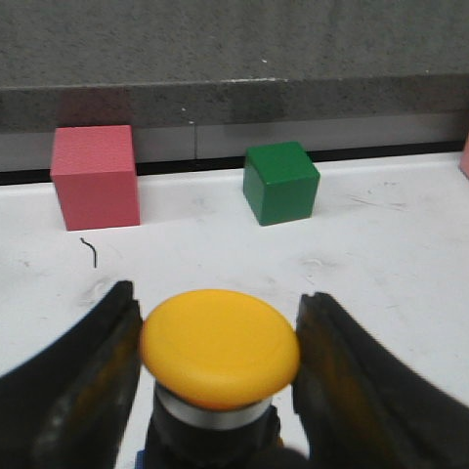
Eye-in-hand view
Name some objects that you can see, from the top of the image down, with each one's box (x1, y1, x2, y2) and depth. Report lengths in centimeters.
- pink box: [51, 125, 140, 231], 35.8 cm
- green cube: [243, 142, 320, 226], 38.1 cm

